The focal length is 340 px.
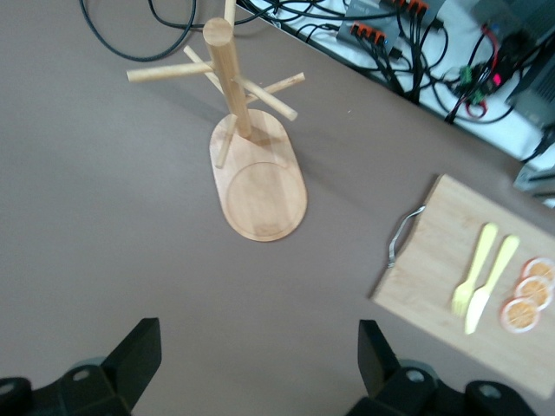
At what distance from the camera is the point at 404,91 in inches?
22.32

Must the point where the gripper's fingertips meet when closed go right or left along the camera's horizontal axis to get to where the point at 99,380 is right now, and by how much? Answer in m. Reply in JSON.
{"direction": "left", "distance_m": 0.047}

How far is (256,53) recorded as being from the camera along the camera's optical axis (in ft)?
1.845

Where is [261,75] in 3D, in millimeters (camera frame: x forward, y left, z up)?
(561, 31, 228)

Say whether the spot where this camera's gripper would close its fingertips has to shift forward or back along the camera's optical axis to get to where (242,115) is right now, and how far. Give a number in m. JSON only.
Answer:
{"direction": "forward", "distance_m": 0.281}

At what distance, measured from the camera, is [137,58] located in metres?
0.554

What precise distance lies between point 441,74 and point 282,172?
0.327 meters

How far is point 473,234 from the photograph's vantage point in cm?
54.6

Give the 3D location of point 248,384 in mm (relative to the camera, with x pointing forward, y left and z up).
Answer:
(540, 51, -279)

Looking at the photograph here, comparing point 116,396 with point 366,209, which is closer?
point 116,396

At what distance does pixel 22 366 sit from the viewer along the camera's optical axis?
529 millimetres

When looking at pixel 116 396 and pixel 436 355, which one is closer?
pixel 116 396

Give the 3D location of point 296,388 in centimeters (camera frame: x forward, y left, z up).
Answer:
(54.3, -2.6, -28.8)

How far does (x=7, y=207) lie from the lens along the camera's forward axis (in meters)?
0.537

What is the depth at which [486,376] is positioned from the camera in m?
0.553

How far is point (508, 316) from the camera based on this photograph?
540 mm

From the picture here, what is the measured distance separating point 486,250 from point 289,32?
48.9 cm

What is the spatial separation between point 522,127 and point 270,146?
438 millimetres

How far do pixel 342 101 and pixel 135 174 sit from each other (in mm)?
364

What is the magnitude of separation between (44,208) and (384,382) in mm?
600

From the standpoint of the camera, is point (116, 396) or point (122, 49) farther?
point (122, 49)

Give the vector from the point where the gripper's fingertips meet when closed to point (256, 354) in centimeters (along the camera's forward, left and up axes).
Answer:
(37.8, 2.9, -17.0)

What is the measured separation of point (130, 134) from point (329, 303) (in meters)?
0.429

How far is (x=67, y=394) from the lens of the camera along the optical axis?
0.321ft

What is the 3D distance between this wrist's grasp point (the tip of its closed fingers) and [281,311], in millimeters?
396
